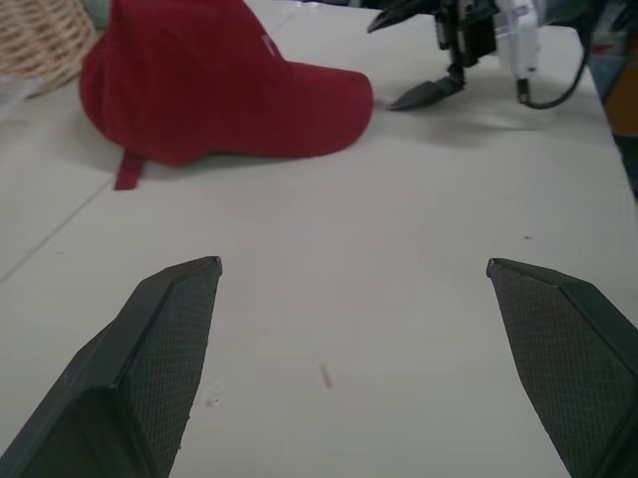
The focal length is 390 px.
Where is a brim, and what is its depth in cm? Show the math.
Pixel: (322, 115)
Opposite edges: (275, 108), (368, 123)
Span in the image = √((368 − 275)² + (123 − 108)²) = 94 px
Physical span ≈ 8.2 cm
Distance from the camera = focal length × physical span / span in the image = 390 × 8.2 / 94 = 34.0 cm
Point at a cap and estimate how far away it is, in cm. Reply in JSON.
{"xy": [186, 80], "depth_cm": 28.0}
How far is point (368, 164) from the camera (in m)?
0.315
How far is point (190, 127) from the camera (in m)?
0.291
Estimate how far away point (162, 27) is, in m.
0.270
